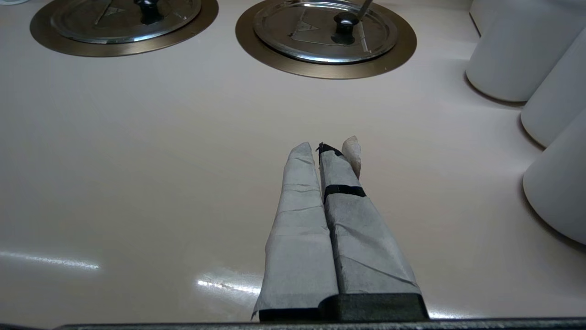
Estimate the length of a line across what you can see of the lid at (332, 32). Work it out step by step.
Physical span ≈ 23.7 cm
Endpoints: (255, 32), (397, 32)
Apparent span = 397 − 255 = 142 px
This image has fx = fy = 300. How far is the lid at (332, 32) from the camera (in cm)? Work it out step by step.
Depth = focal length × physical span / apparent span = 300 × 23.7 / 142 = 50.1 cm
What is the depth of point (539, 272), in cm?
24.3
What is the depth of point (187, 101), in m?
0.355
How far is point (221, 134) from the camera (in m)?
0.324
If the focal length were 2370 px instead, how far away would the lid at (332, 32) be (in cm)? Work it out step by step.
Depth = focal length × physical span / apparent span = 2370 × 23.7 / 142 = 395.6 cm
